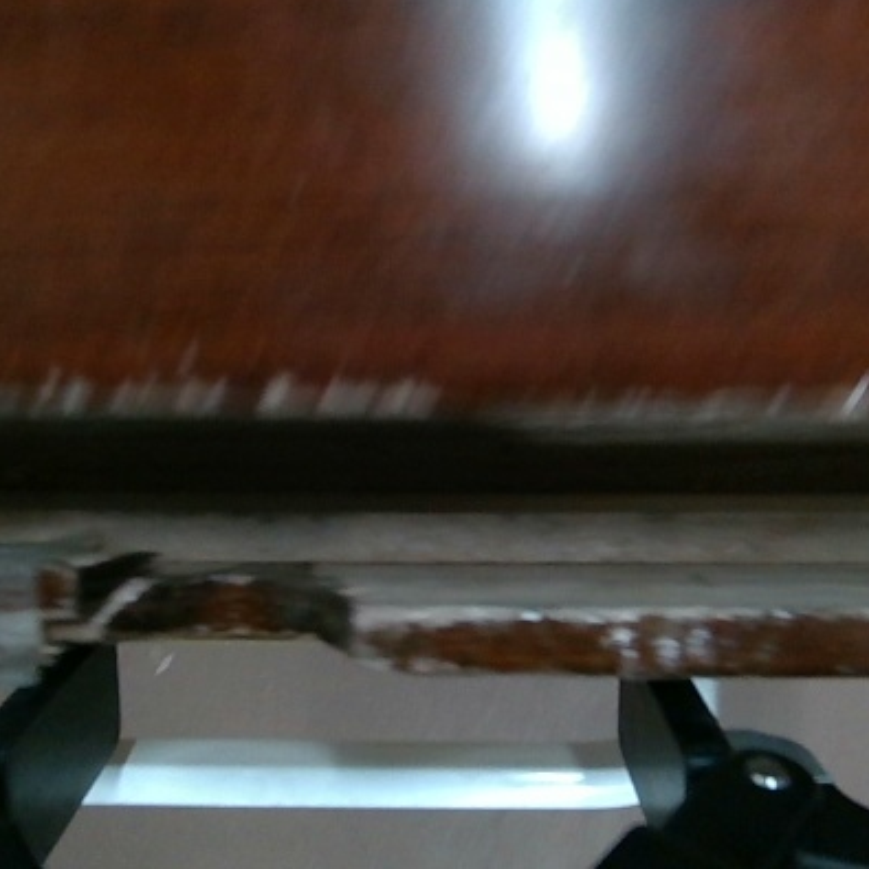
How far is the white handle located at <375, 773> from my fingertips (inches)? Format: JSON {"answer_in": 2.5}
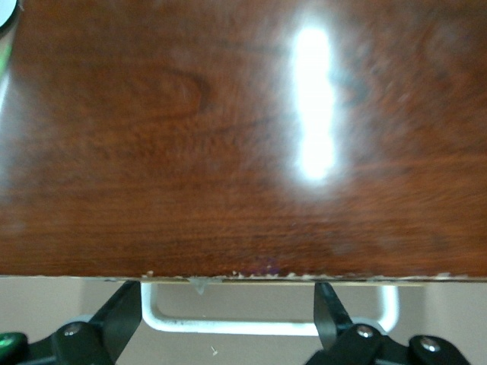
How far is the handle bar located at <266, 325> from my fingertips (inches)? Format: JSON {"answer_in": 2.1}
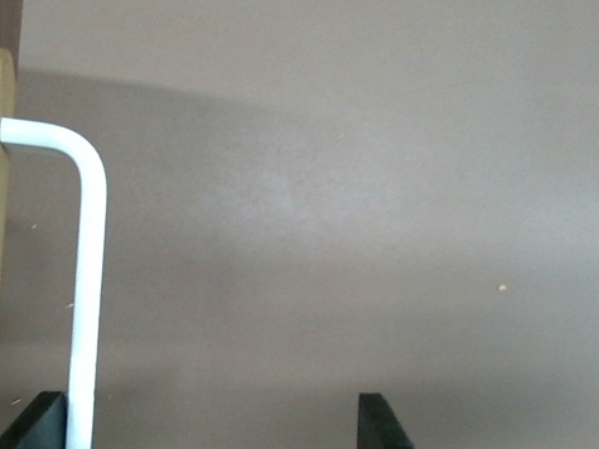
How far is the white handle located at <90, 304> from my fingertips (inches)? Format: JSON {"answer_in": 2.4}
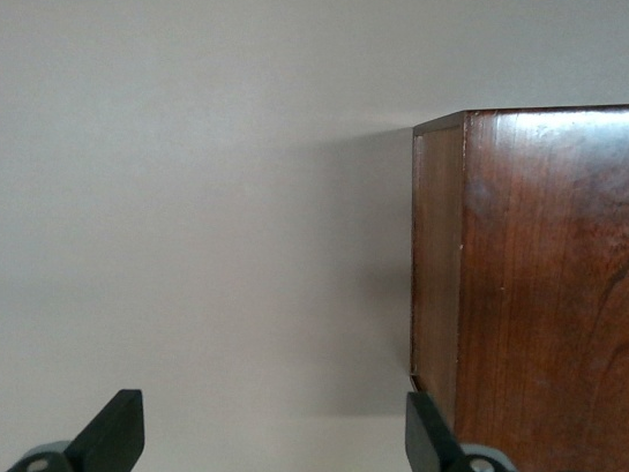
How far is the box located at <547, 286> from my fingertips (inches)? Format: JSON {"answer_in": 12.3}
